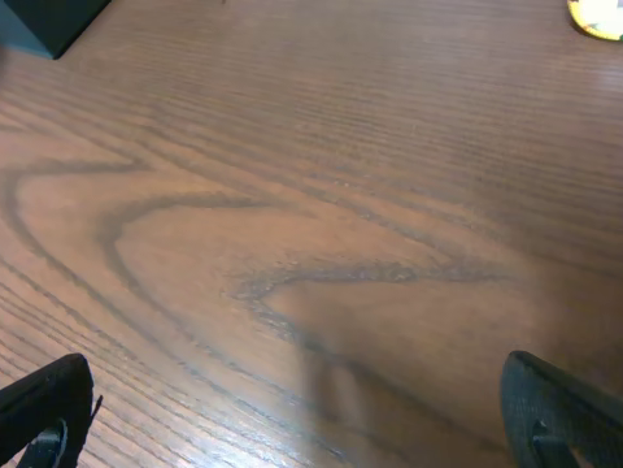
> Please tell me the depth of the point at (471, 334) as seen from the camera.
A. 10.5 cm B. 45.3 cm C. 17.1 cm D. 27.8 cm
C. 17.1 cm
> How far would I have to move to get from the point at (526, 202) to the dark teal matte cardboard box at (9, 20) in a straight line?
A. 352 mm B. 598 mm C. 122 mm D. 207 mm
A. 352 mm
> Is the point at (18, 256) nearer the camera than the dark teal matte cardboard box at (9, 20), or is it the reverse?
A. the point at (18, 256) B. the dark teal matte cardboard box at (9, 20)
A. the point at (18, 256)
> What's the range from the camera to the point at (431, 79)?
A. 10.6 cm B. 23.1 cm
B. 23.1 cm
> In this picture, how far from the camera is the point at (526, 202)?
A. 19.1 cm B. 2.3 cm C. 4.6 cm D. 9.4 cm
A. 19.1 cm
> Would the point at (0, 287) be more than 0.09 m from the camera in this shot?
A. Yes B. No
A. Yes
